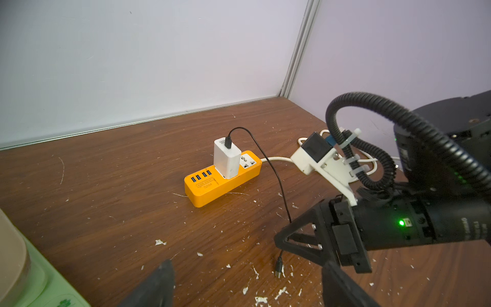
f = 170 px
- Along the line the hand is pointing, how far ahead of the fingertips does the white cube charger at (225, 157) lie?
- 20.5 cm in the pointing direction.
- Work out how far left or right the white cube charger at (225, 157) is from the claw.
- 3.4 cm left, roughly.
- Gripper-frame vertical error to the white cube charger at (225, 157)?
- It's 3.1 cm down in the gripper's frame.
